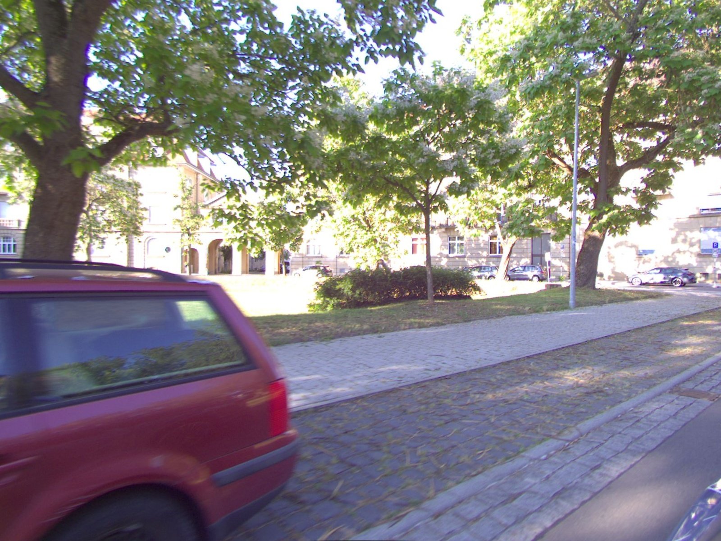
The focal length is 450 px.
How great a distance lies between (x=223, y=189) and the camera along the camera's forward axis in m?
10.1

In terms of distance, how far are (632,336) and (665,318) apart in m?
3.48

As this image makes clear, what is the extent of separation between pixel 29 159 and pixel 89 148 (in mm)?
2076

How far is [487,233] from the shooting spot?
48393mm

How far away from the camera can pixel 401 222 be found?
34.7 m

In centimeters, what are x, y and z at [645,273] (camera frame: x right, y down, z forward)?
(2246, 25, 3520)

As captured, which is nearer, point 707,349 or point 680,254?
point 707,349

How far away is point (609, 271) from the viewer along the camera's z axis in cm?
4169

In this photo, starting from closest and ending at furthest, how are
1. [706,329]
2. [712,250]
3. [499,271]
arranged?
[706,329], [499,271], [712,250]

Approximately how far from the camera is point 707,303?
1528 centimetres

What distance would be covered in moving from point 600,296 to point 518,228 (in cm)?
388

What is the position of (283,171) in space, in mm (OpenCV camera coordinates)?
(-1608, -1990, 9292)

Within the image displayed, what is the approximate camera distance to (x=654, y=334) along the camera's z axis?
941 centimetres

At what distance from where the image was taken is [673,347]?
8110 mm

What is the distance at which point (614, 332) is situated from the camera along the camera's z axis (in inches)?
375

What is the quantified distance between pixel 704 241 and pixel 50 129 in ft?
147

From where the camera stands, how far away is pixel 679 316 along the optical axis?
1223cm

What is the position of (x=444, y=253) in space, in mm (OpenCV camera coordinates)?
(9565, -1842, 50865)

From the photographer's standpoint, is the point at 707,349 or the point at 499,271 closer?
the point at 707,349

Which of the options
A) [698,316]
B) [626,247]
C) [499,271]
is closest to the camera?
[698,316]

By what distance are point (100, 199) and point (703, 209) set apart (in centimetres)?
5472

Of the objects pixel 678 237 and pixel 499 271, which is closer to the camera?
pixel 499 271

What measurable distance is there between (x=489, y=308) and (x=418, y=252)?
4063 cm
